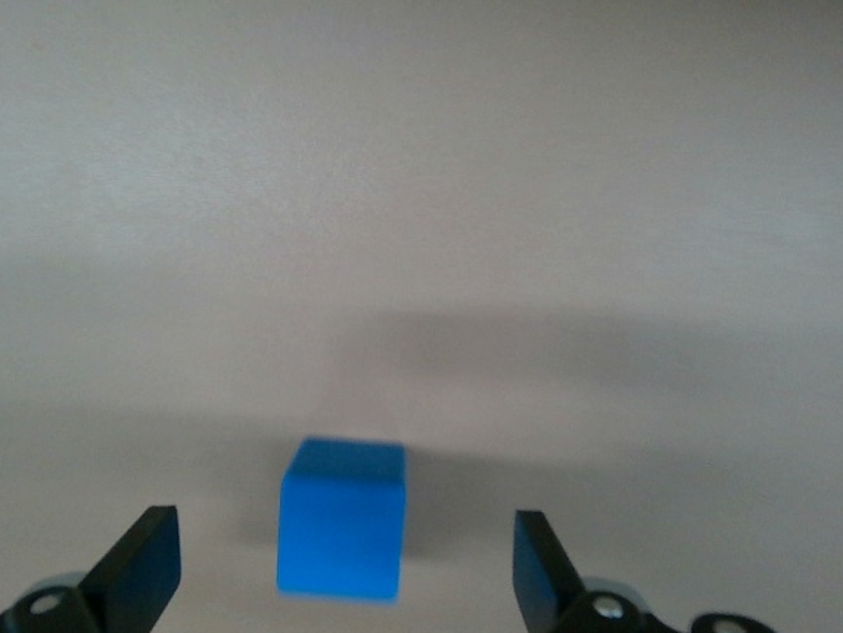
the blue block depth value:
22.0cm
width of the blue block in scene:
4.7cm
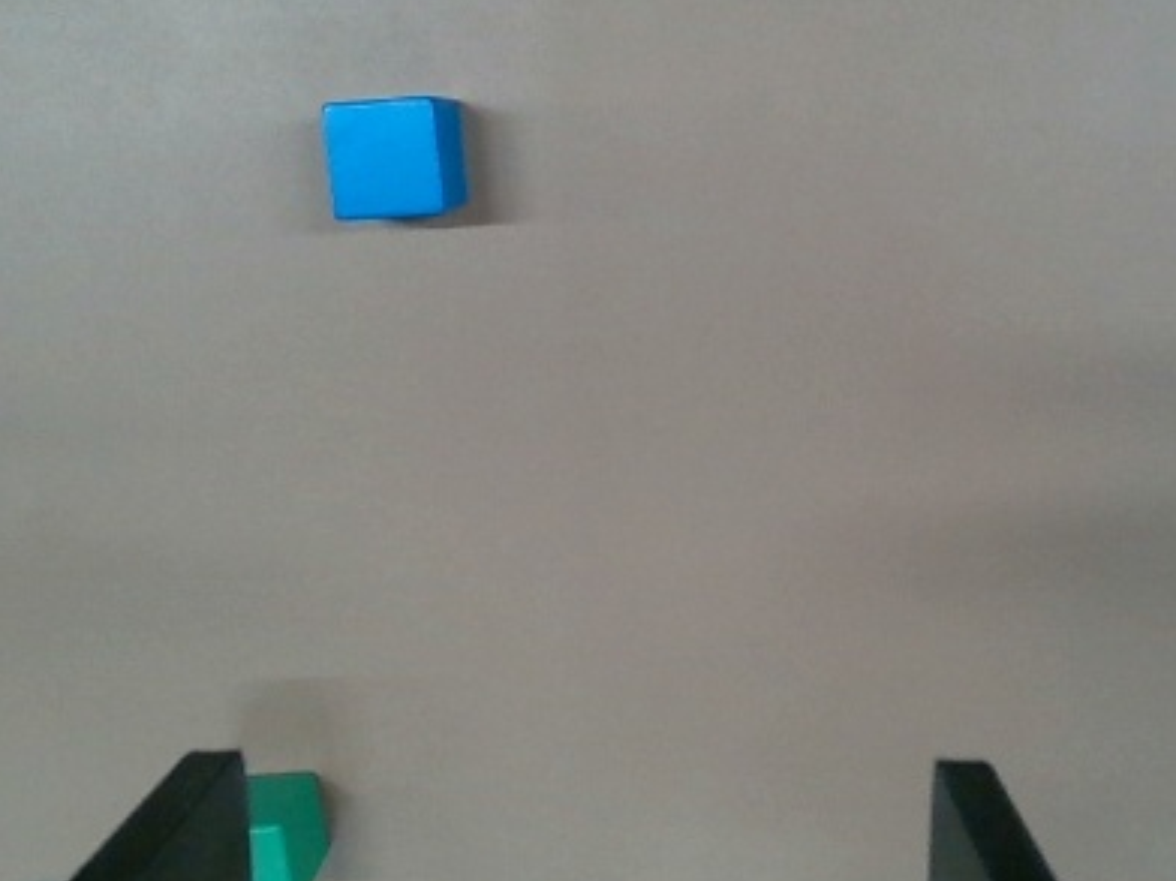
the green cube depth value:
58.8cm
